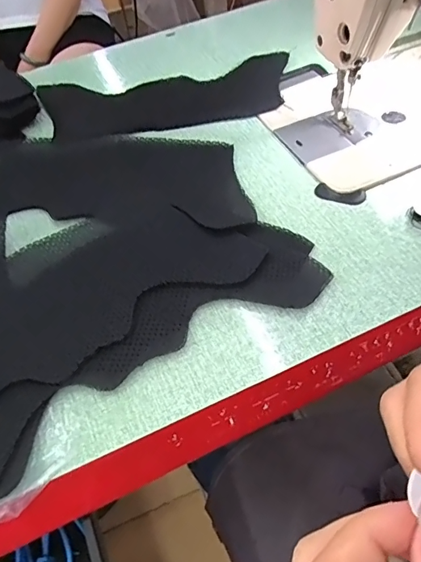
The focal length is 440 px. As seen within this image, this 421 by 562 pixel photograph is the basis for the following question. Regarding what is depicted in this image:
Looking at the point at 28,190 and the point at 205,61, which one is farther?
the point at 205,61

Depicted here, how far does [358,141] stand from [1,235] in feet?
1.098

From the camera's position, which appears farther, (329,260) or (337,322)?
(329,260)

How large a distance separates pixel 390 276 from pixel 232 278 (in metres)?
0.119

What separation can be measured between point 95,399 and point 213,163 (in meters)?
0.244

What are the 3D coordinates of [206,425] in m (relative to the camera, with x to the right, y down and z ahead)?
(-0.003, 0.095, 0.291)

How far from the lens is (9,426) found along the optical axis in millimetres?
276

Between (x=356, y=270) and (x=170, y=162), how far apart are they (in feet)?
0.661

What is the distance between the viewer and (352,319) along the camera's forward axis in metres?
0.313

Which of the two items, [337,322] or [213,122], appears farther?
[213,122]

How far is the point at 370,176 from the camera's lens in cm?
39.2

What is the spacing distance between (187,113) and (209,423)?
332 mm

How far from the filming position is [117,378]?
295 mm

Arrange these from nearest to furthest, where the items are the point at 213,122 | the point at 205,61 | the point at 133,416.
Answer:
the point at 133,416 → the point at 213,122 → the point at 205,61

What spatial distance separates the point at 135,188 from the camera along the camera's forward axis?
15.55 inches

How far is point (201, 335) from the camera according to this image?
0.316m

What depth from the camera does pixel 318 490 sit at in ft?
1.515

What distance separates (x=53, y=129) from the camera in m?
0.482

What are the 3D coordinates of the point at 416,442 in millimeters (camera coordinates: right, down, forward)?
(70, 55, 149)

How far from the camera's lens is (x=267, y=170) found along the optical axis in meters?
0.415

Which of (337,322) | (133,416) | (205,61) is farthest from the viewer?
(205,61)

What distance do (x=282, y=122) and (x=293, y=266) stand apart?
0.188m

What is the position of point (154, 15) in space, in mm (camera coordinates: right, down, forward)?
(-169, -792, 1314)
